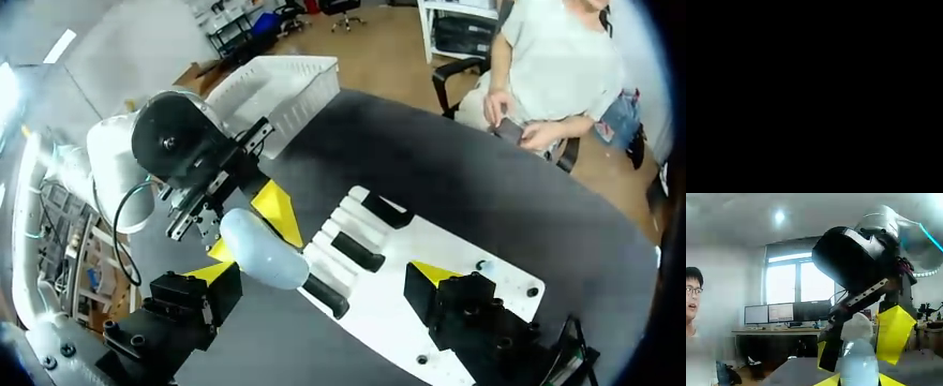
* **camera-nearest of the pale blue earbud case at <858, 372> and the spot at pixel <889, 196>:** the pale blue earbud case at <858, 372>
* **camera-nearest of the spot at pixel <781, 256> and the spot at pixel <803, 194>:** the spot at pixel <803, 194>
* **distance the spot at pixel <918, 206> to the pale blue earbud case at <858, 372>:** 2.75 meters
* **sensor-to-spot at pixel <918, 206> distance:** 1.83 meters
* **depth at the spot at pixel <743, 304>:** 2.90 meters
